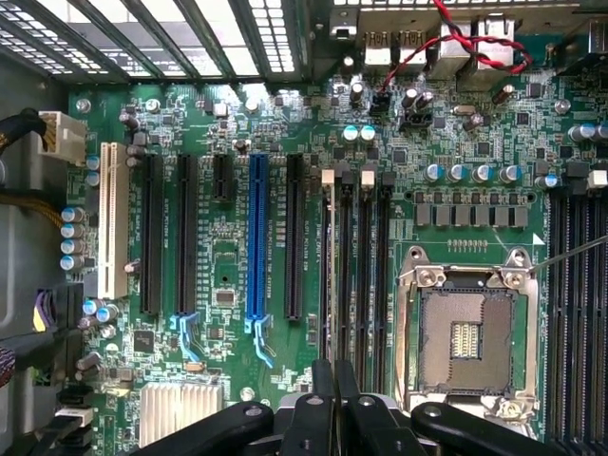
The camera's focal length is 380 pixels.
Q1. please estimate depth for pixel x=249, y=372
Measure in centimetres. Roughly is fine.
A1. About 21 cm

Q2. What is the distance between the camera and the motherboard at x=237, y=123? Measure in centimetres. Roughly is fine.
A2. About 22 cm

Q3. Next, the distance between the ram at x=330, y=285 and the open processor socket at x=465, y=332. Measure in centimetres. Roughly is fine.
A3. About 8 cm

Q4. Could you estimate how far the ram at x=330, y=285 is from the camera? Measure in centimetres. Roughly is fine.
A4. About 21 cm

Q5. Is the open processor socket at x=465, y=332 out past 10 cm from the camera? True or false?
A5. True

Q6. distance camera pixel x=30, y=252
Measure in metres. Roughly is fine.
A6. About 0.20 m

